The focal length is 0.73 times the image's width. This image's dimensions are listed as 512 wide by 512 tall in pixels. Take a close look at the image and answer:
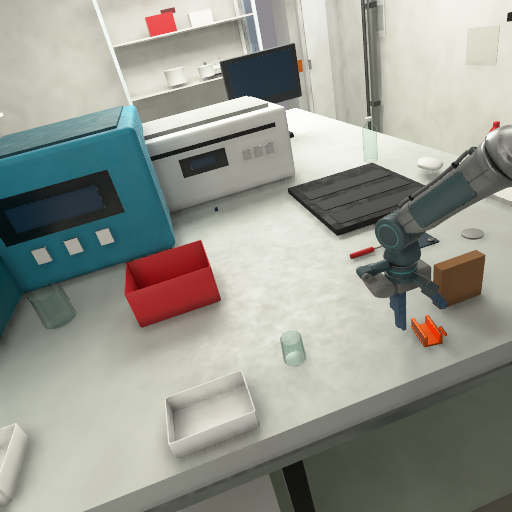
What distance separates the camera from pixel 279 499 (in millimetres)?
1525

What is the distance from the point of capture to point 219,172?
1.877m

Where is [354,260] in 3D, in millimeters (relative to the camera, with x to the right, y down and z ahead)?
(318, 15, 1222)

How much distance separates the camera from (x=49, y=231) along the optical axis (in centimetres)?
140.3

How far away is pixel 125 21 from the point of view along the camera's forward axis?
4711 millimetres

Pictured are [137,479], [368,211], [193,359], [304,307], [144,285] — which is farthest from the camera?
[368,211]

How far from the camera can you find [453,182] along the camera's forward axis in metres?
0.593

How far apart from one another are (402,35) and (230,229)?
3.908m

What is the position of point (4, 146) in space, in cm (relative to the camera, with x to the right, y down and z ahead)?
(-99.5, -43.3, 149.5)

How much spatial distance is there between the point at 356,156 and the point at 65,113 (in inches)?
173.95

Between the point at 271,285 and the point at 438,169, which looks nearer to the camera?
the point at 271,285

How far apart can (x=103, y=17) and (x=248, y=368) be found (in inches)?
206.20

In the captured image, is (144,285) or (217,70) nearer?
(144,285)

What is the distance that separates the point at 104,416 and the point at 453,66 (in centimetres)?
421.5

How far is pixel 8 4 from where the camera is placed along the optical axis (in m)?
4.345

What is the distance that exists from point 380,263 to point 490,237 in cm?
61.5

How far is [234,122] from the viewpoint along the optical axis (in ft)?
5.880

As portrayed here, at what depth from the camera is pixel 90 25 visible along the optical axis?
182.45 inches

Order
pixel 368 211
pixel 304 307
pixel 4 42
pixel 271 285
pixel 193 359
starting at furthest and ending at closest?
pixel 4 42 → pixel 368 211 → pixel 271 285 → pixel 304 307 → pixel 193 359

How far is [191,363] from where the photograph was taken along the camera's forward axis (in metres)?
0.976

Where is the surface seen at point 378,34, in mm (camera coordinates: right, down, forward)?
(1488, -2691, 4593)

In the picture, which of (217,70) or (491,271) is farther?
(217,70)

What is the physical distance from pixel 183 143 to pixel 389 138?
48.22 inches
